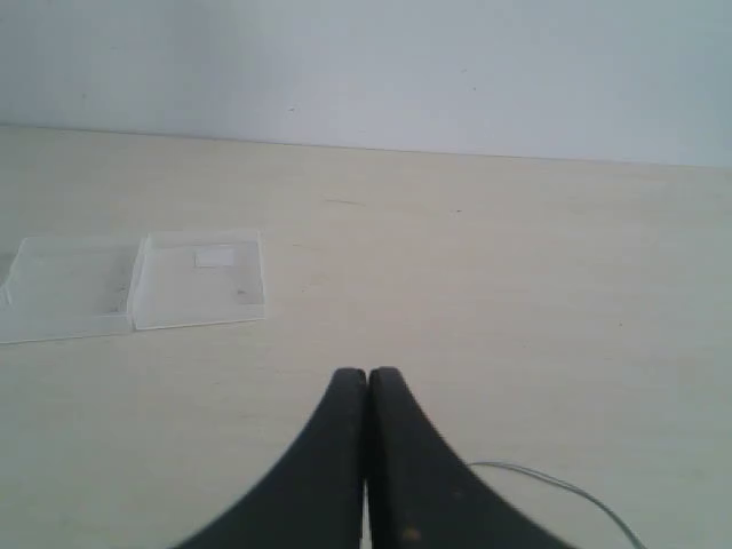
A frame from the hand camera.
The point at x=412, y=64 sits 62.6 cm from the camera.
The distance between the lens and the point at x=368, y=407 is 9.8 cm.
From the camera's viewpoint, the farther of the point at x=251, y=429 and the point at x=729, y=84 is the point at x=729, y=84.
Measured from the camera, the point at x=252, y=55 is 63.3 cm away.
The range from the camera to the point at x=514, y=141 is 67.0 cm.
Measured from the camera, the point at x=434, y=37 is 60.7 cm away.
